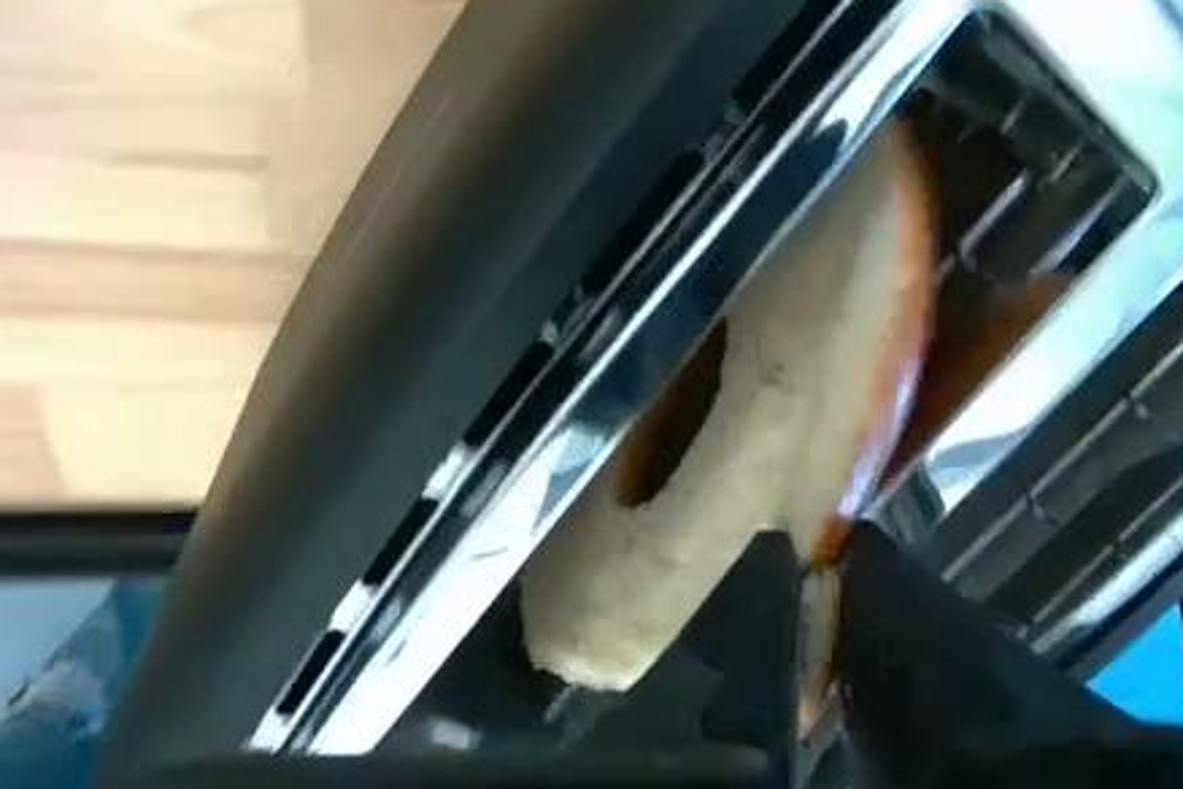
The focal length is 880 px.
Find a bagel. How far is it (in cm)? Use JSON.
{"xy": [806, 360], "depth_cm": 11.1}
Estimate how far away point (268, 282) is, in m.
0.274
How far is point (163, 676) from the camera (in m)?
0.138
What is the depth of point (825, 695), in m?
0.093
